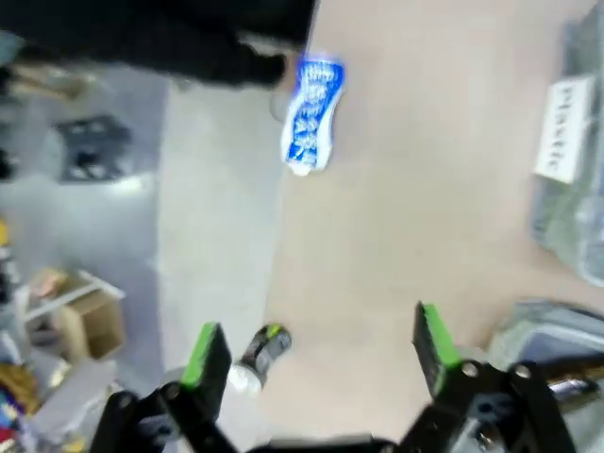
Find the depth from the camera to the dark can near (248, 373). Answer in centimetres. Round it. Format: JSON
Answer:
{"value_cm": 40}
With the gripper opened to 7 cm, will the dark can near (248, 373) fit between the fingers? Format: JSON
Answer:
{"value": true}
